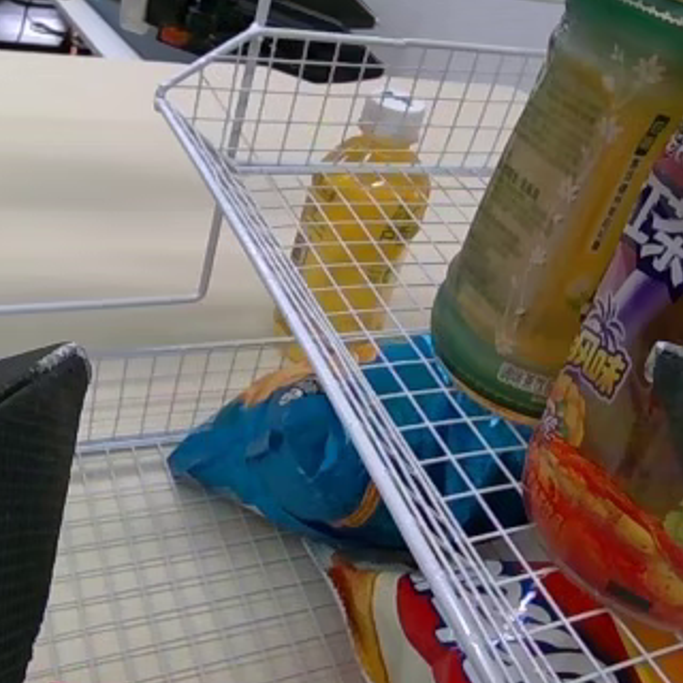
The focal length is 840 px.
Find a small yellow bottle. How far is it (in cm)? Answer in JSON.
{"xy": [361, 214], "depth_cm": 38.0}
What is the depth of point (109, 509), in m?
0.351
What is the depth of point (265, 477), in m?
0.319
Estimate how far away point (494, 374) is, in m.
0.223
